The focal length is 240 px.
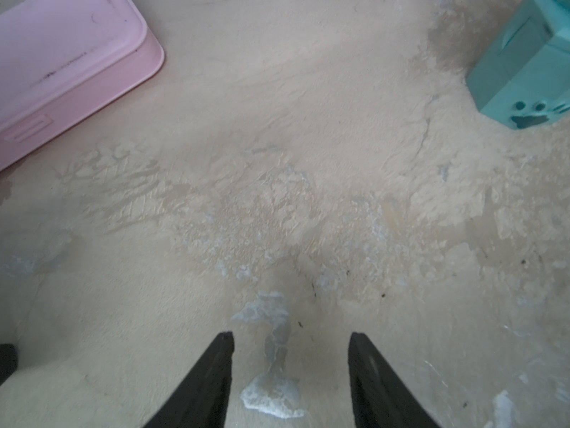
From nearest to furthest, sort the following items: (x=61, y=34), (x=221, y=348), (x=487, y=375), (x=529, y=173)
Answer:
(x=221, y=348)
(x=487, y=375)
(x=529, y=173)
(x=61, y=34)

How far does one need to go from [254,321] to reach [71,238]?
0.430 feet

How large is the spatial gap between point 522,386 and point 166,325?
18.9 cm

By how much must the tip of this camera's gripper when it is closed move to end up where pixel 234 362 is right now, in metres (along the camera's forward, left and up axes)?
(0.037, 0.030, -0.026)

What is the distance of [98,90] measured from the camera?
0.171m

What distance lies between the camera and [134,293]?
0.147 meters

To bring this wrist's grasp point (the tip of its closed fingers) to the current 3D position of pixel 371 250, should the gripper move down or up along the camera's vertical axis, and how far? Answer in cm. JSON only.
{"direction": "up", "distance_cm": 3.0}

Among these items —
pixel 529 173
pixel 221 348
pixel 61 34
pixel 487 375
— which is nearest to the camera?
pixel 221 348

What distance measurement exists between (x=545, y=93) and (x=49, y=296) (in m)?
0.308

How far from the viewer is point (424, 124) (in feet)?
0.520

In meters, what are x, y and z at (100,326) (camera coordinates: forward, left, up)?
(0.144, 0.108, -0.062)

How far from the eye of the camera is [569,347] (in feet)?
0.392

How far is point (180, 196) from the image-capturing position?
16.1 cm

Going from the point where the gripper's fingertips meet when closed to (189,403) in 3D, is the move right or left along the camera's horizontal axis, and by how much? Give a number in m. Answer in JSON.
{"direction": "left", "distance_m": 0.027}

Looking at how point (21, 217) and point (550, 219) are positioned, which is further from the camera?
point (21, 217)

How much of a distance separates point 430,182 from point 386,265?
5.8 cm

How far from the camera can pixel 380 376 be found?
0.071 meters

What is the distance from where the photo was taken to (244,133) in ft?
0.554

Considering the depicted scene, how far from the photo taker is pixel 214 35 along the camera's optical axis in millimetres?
195

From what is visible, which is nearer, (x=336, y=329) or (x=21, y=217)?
(x=336, y=329)

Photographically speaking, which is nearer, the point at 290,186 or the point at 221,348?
the point at 221,348

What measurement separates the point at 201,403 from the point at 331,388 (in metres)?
0.084

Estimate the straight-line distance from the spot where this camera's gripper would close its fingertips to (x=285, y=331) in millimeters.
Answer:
40

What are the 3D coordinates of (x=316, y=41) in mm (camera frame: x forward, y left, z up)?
(184, -24, 125)

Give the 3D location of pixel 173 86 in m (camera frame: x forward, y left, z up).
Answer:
(0.185, 0.085, 0.091)

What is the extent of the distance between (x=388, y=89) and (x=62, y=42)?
224 mm

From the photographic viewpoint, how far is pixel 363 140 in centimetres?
16.0
